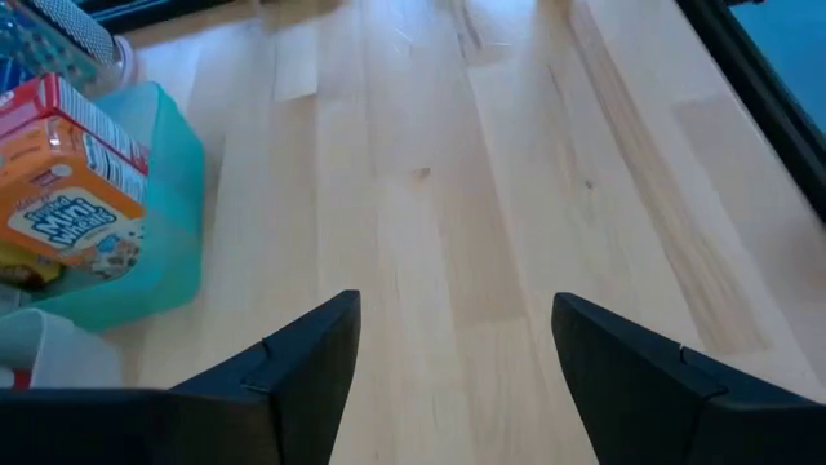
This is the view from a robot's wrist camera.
Which side would I find the red box located at [44, 97] on relative to my fingers, left or right?
Answer:
Left
Which side would I find the orange box located at [72, 189] on relative to my fingers, left or right?
Answer:
Left
How far away along the pointing direction is the red box located at [44, 97] from the gripper fingertips? (in cm)
Answer:
18.3 cm
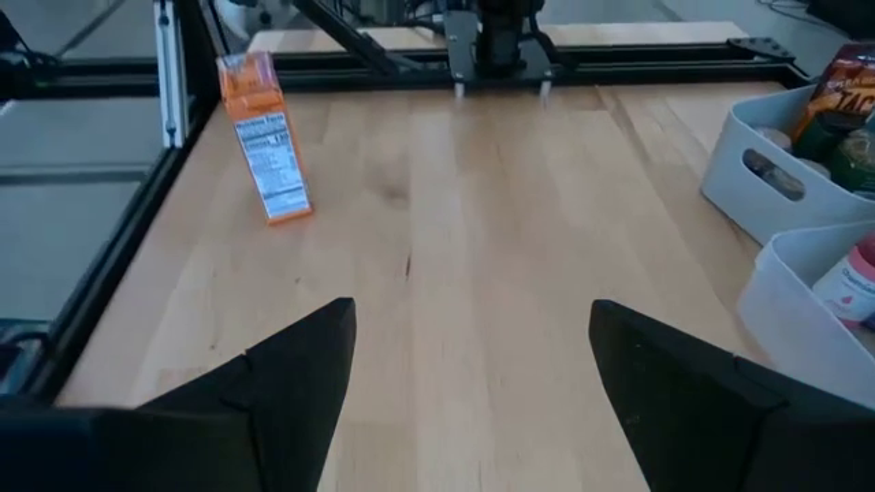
Which side would I find the orange box located at [248, 75] on relative to my fingers, left or right?
Answer:
Left
How far away along the pointing direction is the orange box located at [248, 75] from the gripper fingertips? (in cm)
Answer:
24.9 cm
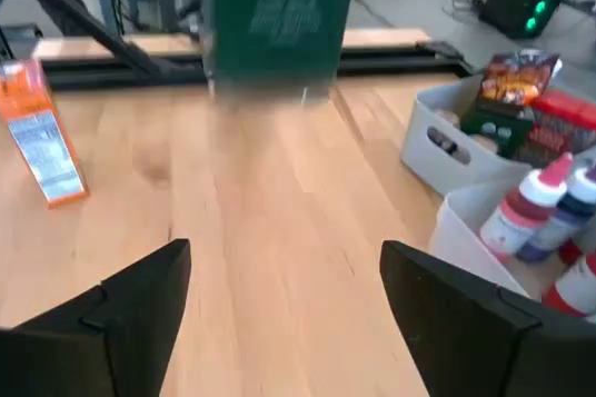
Which side would I find the orange box located at [26, 107] on relative to my fingers, left or right?
Answer:
Left
How far away along the pointing direction is the orange box located at [26, 107] from the gripper fingertips? (in cm)
Answer:
20.8 cm
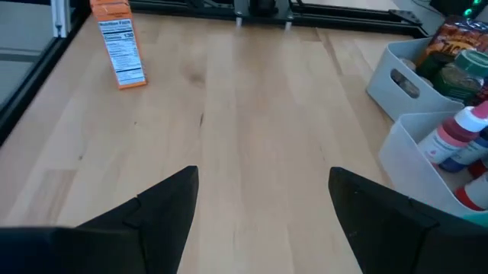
Which side would I find the jar located at [458, 81] on relative to my fingers, left or right?
Answer:
Right
How far away along the pointing direction is the jar located at [458, 81] from the gripper fingertips? (in cm)
Answer:
24.4 cm
